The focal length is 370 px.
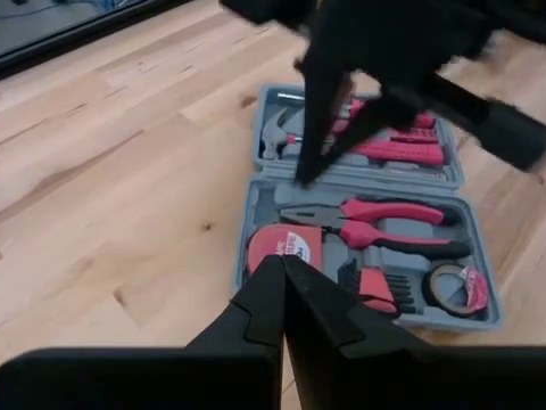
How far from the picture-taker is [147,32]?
1.639 ft

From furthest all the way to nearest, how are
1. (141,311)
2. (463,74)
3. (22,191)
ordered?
(463,74), (22,191), (141,311)

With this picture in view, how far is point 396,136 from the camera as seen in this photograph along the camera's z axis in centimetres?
40.0

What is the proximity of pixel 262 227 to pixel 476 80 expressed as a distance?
37.9cm

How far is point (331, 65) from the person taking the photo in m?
0.196

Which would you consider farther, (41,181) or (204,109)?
(204,109)

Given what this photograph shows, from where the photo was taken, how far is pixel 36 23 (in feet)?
6.440

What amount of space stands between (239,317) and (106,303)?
0.257m

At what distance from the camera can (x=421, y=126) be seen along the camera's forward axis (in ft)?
1.383

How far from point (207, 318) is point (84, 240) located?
130mm

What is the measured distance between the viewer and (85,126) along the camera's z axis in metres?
0.387

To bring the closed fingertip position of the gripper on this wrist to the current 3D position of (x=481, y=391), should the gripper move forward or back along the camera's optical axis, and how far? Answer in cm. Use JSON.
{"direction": "back", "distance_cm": 7.2}

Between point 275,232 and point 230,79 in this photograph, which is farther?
point 230,79

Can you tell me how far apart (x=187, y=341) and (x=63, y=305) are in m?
0.104

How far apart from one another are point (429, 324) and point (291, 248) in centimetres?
11.6

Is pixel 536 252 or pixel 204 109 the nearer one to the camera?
pixel 536 252

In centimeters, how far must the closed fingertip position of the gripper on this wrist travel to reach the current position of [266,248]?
18.7

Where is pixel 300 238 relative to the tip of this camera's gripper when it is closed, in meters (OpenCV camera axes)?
(0.021, 0.007, 0.195)

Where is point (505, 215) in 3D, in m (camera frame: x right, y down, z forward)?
(0.225, 0.011, 0.374)

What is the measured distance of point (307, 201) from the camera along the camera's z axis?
338 millimetres

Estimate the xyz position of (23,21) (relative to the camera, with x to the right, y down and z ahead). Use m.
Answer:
(-1.409, -1.038, 1.966)

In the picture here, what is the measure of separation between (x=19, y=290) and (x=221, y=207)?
0.181 m

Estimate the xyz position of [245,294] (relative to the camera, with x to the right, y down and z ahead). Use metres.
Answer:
(-0.006, 0.019, 0.077)

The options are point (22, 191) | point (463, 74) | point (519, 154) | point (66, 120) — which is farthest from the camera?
point (463, 74)

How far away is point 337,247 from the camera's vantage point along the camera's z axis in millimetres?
314

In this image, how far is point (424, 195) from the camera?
13.83 inches

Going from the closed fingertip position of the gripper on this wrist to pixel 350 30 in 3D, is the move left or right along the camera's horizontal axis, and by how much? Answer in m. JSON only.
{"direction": "right", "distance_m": 0.035}
